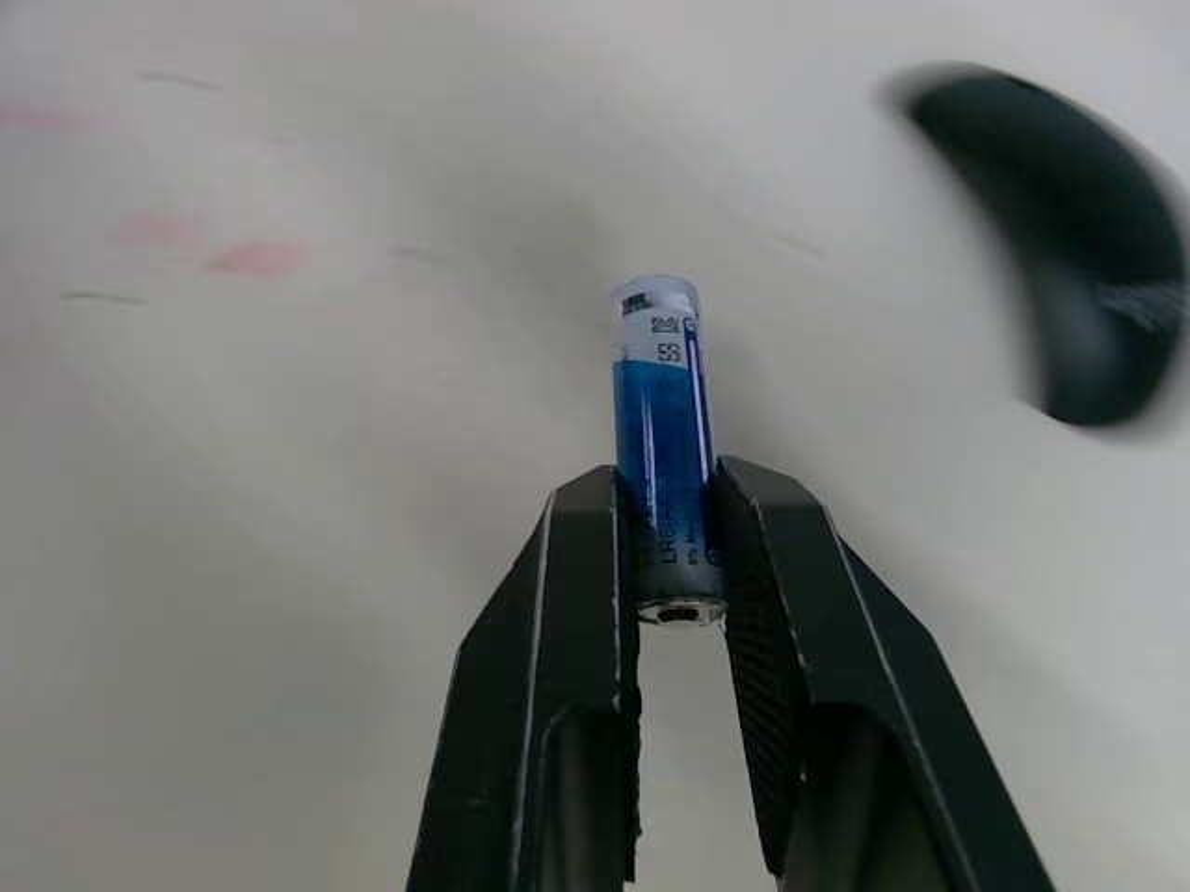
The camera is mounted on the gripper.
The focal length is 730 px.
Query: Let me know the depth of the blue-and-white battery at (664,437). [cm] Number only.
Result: 9.7
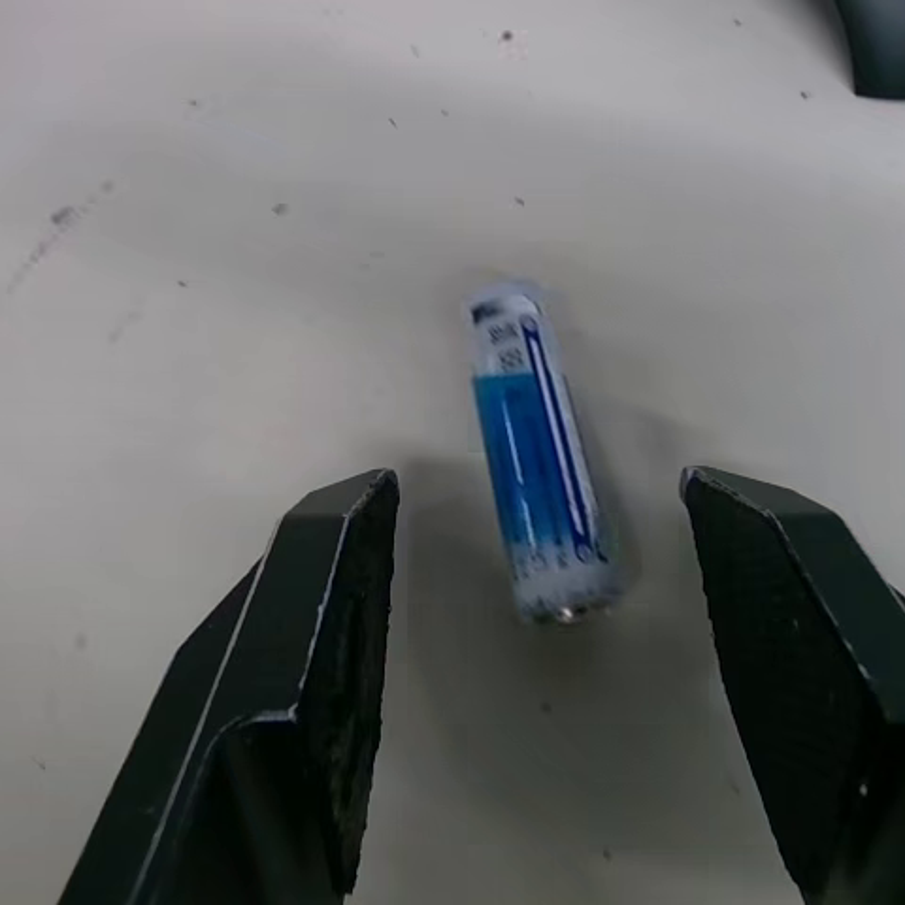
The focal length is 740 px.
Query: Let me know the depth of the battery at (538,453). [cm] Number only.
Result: 10.6
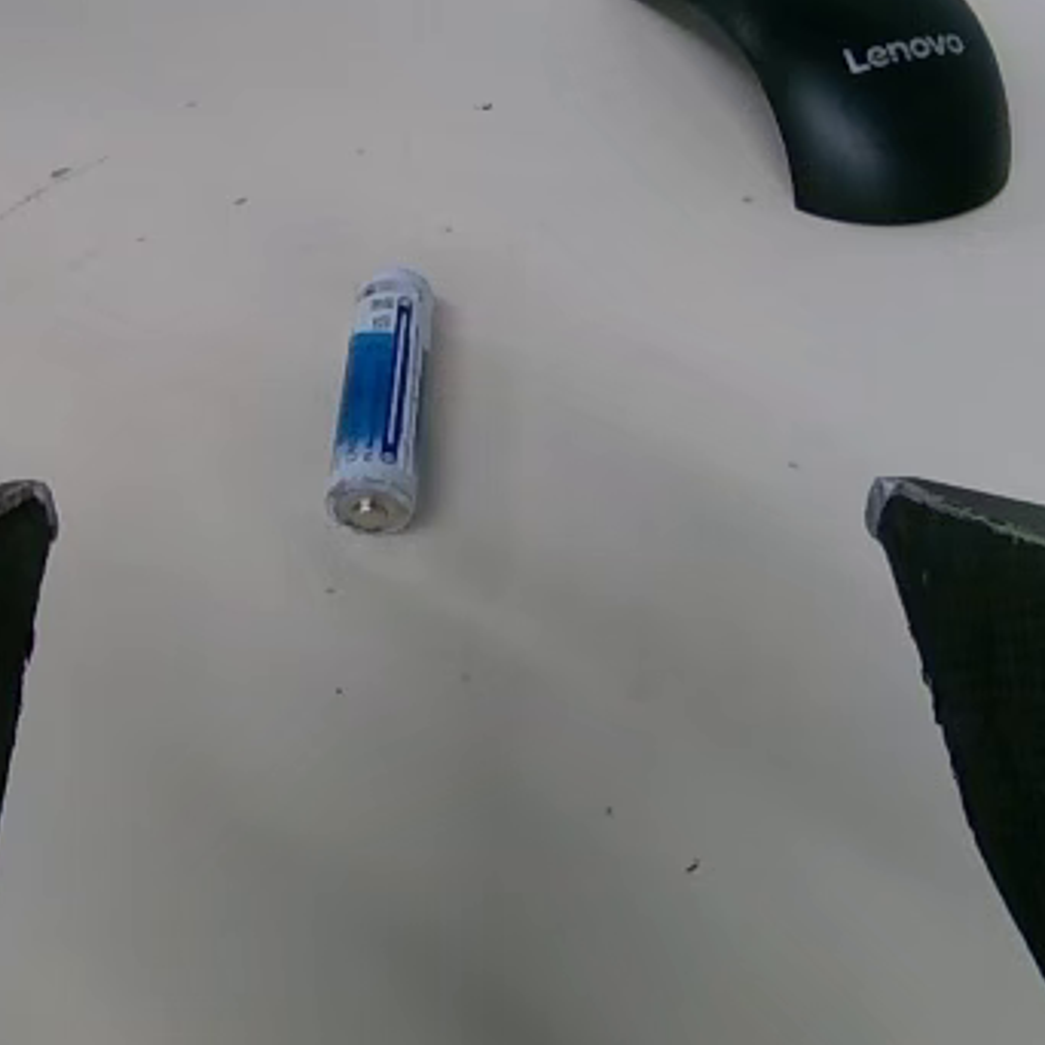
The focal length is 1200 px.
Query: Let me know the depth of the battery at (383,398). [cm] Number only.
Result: 18.8
